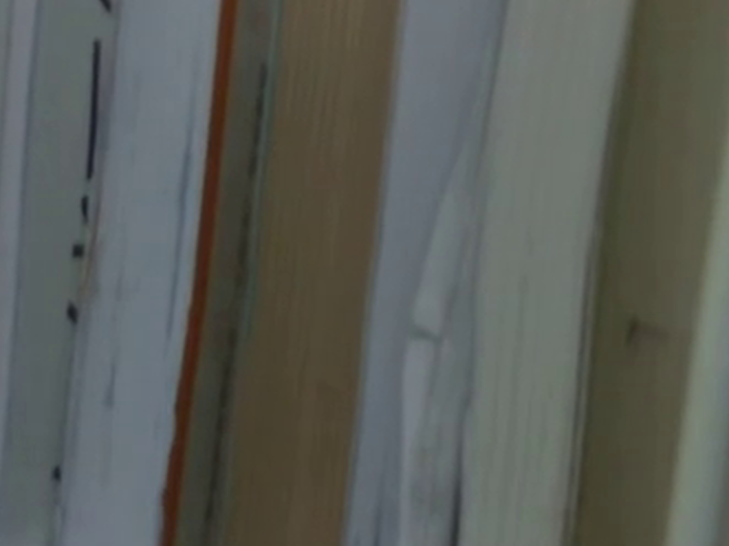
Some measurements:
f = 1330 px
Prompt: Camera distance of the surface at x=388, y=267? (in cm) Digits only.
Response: 17.8

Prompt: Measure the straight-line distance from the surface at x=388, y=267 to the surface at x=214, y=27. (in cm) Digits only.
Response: 3.9

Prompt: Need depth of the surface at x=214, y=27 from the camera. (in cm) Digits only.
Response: 17.5

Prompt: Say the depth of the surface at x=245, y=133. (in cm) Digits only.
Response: 18.7

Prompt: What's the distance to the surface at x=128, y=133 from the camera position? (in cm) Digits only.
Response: 17.4

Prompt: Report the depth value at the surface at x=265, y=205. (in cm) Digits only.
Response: 19.3

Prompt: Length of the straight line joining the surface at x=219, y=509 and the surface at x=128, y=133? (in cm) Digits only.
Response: 5.5

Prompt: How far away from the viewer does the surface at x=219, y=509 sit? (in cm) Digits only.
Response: 18.9

